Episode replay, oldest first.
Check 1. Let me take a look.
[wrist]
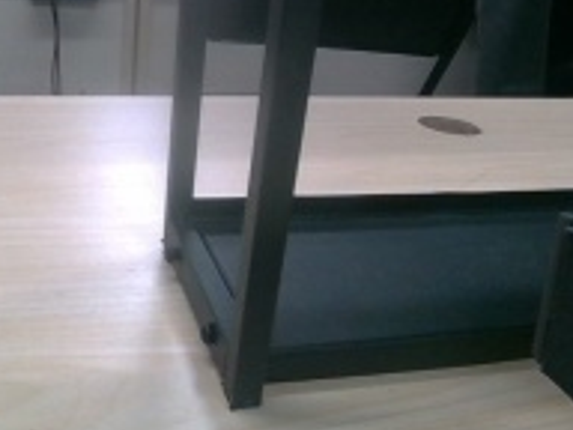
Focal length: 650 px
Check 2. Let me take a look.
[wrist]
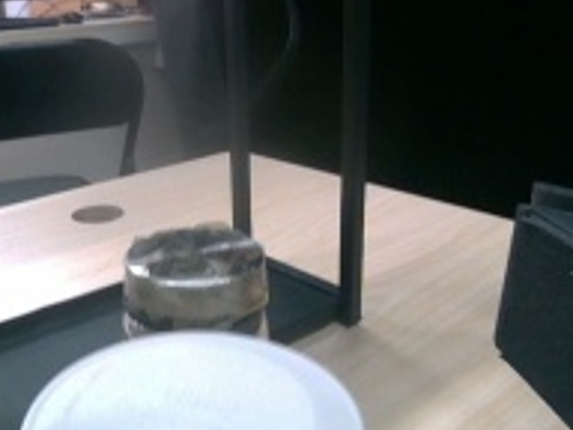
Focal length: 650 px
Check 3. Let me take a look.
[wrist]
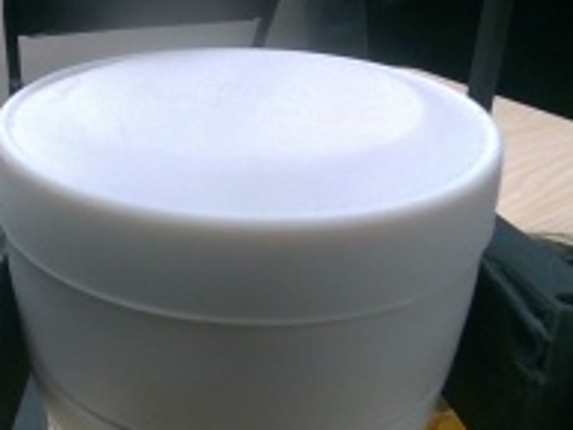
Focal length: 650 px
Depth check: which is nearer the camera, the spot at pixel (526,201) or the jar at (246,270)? the jar at (246,270)
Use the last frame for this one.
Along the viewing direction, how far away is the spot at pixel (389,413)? about 72mm
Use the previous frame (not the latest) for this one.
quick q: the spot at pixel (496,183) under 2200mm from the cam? yep
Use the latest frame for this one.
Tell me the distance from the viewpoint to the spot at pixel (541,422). about 78mm
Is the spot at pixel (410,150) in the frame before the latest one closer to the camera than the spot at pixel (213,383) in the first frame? nope
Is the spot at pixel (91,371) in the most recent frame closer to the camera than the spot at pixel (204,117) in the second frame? yep
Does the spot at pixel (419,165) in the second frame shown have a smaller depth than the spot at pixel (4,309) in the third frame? nope
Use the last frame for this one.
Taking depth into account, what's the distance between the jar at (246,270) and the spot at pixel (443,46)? about 1653mm
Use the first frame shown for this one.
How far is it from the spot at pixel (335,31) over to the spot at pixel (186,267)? about 871mm
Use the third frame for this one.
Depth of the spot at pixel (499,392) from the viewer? about 83mm
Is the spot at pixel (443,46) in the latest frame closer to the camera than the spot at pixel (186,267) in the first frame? nope
